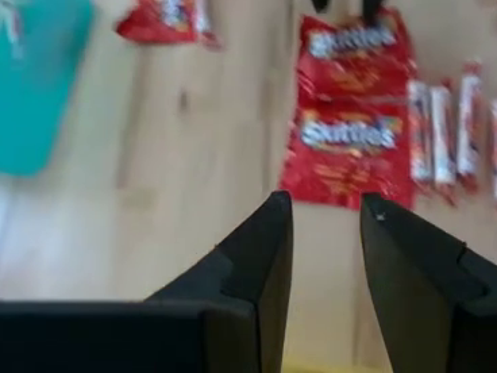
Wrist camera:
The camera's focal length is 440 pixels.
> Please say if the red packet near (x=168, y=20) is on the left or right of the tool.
I'm going with left.
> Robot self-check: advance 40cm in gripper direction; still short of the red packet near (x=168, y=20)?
no
